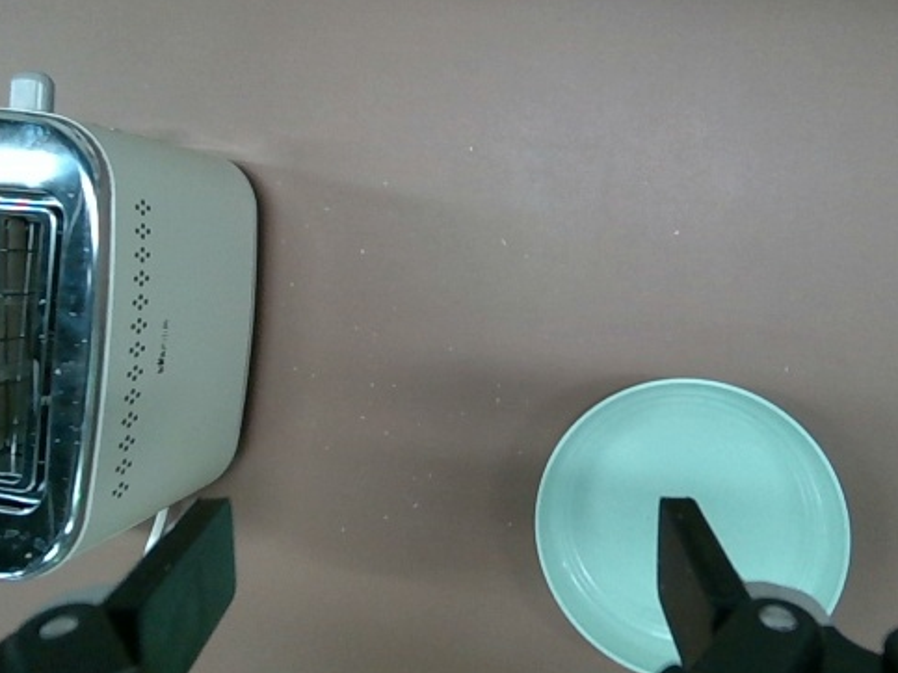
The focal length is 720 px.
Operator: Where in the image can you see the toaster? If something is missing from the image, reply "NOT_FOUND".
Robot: column 136, row 346
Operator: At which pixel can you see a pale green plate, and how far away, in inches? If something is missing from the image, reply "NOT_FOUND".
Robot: column 739, row 465, 18.7 in
